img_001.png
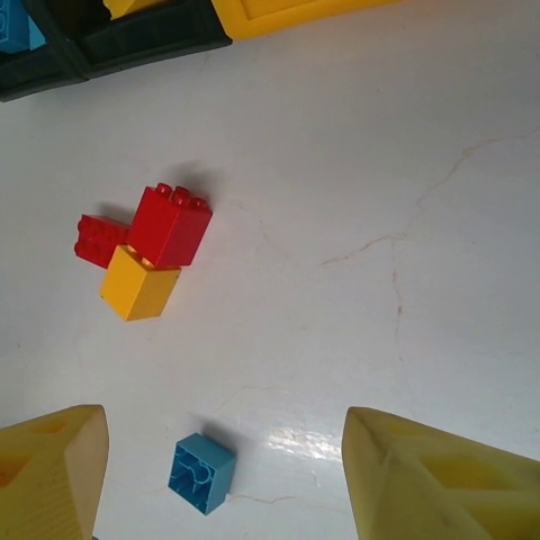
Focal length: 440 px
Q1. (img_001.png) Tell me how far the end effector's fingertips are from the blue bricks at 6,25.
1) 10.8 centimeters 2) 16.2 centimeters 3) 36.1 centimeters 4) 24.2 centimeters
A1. 3)

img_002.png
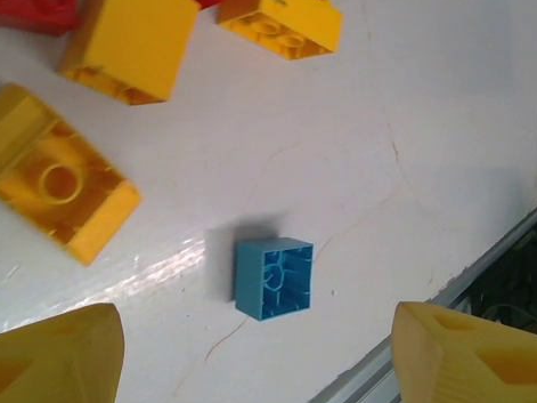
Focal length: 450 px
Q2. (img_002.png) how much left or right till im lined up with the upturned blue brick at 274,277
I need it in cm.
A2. right by 1.0 centimeters

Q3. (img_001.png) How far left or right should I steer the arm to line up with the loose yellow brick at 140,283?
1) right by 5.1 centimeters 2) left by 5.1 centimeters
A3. 2)

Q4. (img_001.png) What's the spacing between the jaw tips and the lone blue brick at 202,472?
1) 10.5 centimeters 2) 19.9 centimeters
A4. 2)

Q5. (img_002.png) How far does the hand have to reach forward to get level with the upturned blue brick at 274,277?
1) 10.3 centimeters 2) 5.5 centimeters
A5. 1)

